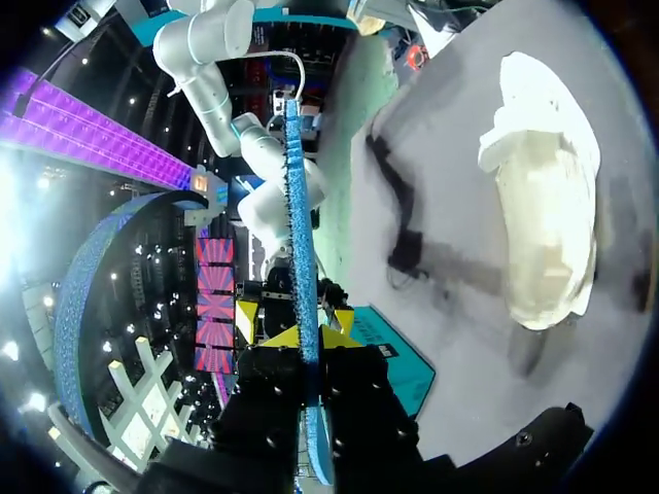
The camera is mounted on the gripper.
* **the point at column 346, row 205 distance from viewpoint (meters):** 3.6
* **distance from camera to the point at column 423, row 203 (meters):** 0.4
* **shallower of the point at column 321, row 142 and the point at column 205, row 278:** point at column 321, row 142
